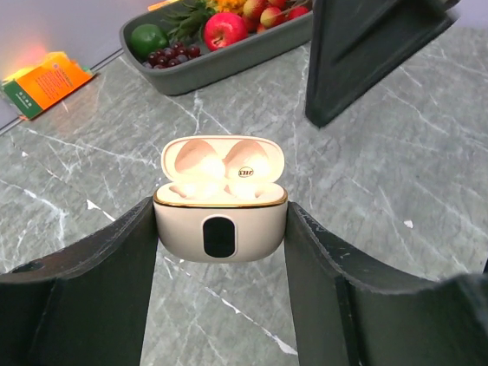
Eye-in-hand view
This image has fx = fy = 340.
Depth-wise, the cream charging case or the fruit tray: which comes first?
cream charging case
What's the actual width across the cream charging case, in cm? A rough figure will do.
5
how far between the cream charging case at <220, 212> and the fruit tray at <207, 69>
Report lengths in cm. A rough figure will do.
46
